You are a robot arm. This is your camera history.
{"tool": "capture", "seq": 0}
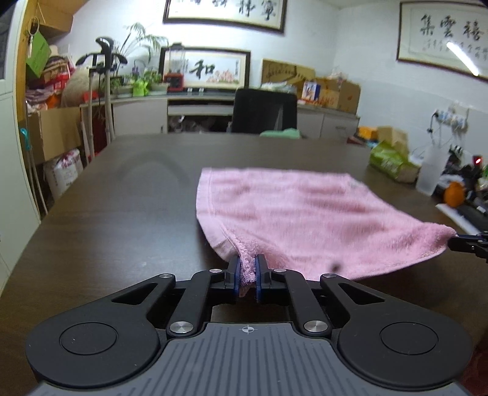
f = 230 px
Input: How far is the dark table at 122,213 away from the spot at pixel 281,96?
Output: Approx. 4.7 ft
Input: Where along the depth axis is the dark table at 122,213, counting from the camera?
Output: Approx. 0.9 ft
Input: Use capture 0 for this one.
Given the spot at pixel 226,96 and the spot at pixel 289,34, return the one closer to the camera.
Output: The spot at pixel 226,96
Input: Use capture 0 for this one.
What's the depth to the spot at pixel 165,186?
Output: Approx. 1.2 ft
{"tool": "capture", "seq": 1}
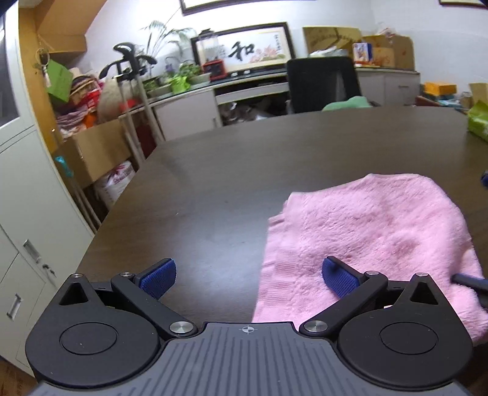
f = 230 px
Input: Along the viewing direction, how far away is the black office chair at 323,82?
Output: Approx. 3.8 ft
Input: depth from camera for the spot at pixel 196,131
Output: Approx. 4.8 ft
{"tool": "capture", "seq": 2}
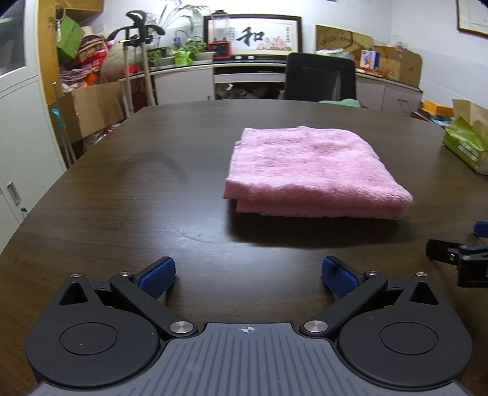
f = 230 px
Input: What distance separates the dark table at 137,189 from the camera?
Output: Approx. 0.8 ft
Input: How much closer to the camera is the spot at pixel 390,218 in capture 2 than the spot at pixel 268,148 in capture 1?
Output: 0.7 ft
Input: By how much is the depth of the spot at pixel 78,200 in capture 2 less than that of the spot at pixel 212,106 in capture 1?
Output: 3.8 ft
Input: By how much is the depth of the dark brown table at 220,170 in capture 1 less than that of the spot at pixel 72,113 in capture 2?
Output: 2.1 ft
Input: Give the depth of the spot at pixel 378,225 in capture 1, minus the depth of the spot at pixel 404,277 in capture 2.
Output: 0.1 ft
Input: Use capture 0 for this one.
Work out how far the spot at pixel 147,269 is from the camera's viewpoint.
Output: Approx. 0.7 ft
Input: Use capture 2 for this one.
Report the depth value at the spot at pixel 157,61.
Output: Approx. 4.3 ft
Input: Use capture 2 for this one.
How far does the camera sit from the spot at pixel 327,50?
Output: Approx. 4.5 ft
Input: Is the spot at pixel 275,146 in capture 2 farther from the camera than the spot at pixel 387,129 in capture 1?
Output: No
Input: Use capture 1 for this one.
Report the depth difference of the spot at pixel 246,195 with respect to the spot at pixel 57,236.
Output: Approx. -1.6 ft
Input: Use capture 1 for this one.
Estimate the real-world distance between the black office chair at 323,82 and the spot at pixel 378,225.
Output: Approx. 4.2 ft
